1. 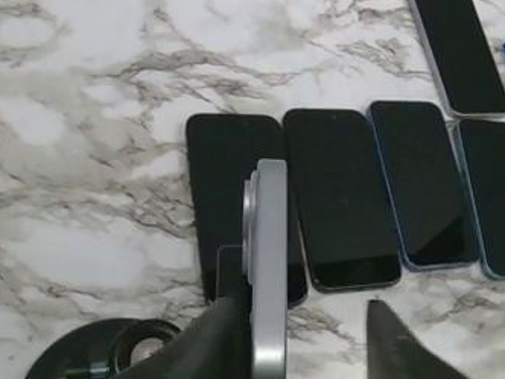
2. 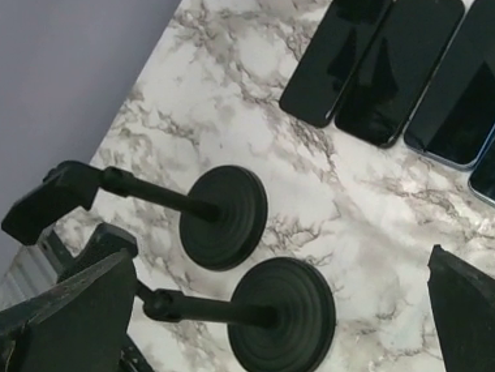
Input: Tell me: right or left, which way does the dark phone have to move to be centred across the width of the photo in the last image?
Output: Left.
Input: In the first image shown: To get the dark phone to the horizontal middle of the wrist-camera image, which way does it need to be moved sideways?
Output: Left.
